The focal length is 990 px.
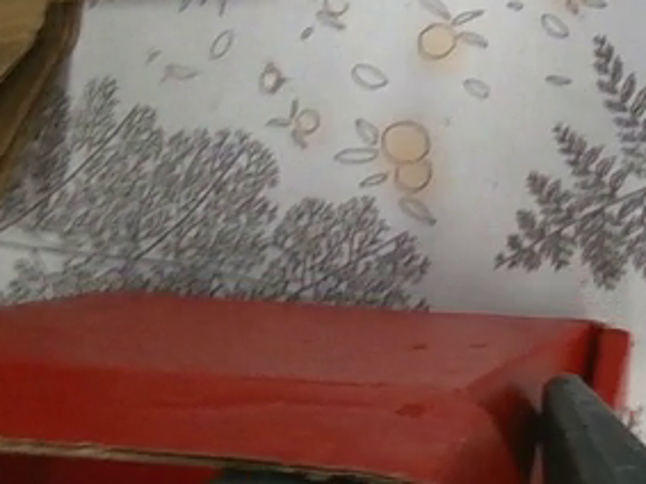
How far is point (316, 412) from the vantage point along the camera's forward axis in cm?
11.7

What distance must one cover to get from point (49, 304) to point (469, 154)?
3.84 inches

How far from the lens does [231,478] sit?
4.04 inches

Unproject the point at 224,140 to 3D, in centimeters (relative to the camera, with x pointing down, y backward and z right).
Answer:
(-2.4, -24.2, -2.2)

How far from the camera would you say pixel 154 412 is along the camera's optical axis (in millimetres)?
124

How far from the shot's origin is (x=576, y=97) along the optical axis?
0.697 feet

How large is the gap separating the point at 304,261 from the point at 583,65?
0.255 ft

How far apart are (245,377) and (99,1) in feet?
0.51

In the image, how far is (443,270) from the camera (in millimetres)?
221

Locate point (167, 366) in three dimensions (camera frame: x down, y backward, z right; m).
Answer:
(0.017, -0.140, -0.021)

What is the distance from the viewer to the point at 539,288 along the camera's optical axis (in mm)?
213

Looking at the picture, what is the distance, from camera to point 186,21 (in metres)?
0.25

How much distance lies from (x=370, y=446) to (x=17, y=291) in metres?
0.17

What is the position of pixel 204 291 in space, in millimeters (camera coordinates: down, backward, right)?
(12, -243, -28)

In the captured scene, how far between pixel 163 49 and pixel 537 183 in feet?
0.32

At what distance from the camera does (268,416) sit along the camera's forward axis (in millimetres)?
117

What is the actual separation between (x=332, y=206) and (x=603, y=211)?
0.205 feet

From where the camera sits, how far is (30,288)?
0.853 feet
